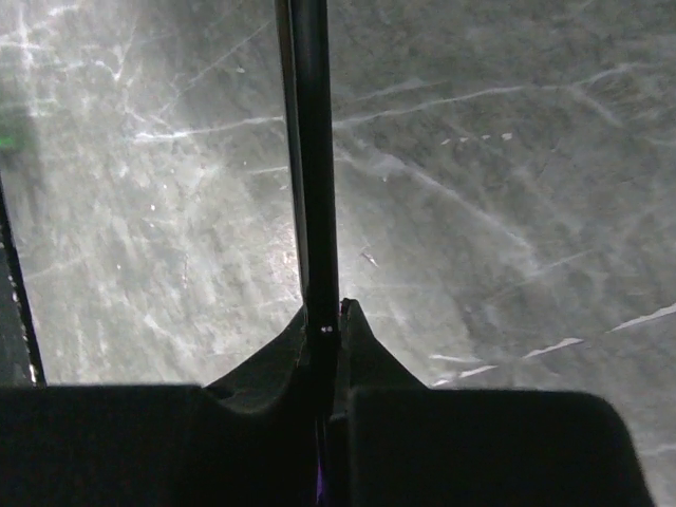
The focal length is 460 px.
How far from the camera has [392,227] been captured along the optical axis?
23.6 cm

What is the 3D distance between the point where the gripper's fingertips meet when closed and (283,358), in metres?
0.056

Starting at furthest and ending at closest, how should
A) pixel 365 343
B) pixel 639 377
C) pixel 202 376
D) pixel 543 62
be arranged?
1. pixel 202 376
2. pixel 543 62
3. pixel 639 377
4. pixel 365 343

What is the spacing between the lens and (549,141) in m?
0.213

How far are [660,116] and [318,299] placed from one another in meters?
0.186

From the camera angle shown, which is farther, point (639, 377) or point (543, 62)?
point (543, 62)

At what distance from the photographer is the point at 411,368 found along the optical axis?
228 millimetres

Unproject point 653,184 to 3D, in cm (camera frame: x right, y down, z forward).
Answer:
(14.0, -3.1, 19.8)

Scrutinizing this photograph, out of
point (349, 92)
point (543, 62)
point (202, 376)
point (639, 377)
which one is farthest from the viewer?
point (202, 376)

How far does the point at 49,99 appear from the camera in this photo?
12.68 inches

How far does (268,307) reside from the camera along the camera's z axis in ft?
0.842

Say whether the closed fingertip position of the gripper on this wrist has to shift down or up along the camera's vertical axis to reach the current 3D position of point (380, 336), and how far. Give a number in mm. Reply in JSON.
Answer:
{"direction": "down", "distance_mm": 24}

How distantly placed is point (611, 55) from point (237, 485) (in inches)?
9.43

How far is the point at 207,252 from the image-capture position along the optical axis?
0.891 ft

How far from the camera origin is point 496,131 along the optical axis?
0.221 metres

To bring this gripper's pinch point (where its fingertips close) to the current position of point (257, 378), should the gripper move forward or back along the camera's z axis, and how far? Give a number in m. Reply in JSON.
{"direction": "back", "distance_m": 0.066}

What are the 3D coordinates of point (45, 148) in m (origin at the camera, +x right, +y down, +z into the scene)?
(-0.202, -0.073, 0.320)

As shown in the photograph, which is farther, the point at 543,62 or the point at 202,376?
the point at 202,376

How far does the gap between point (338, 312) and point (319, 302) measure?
0.046 feet

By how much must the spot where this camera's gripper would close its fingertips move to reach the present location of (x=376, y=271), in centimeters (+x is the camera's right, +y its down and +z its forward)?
(2.1, -0.8, 8.8)

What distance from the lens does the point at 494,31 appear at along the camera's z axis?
224 millimetres

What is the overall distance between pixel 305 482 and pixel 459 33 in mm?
225

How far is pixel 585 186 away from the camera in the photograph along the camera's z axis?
0.678 ft

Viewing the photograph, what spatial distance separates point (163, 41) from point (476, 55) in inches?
7.69

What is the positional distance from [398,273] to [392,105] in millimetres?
88

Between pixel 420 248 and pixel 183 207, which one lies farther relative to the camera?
pixel 183 207

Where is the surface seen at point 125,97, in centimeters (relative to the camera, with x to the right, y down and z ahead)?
(-13.8, -10.1, 29.9)
